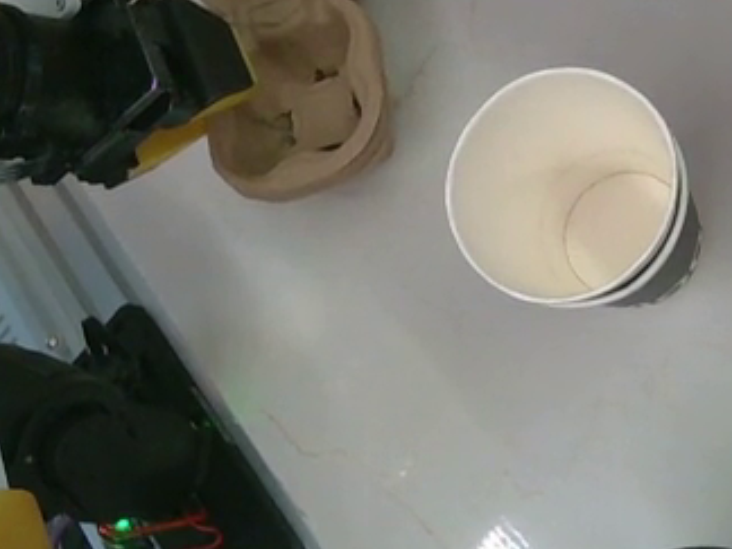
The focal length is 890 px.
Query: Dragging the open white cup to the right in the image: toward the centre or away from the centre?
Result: away from the centre
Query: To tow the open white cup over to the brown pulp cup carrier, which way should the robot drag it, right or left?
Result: left
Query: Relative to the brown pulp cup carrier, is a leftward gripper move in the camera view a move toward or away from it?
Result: toward
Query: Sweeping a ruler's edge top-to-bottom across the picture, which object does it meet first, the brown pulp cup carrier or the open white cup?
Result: the brown pulp cup carrier
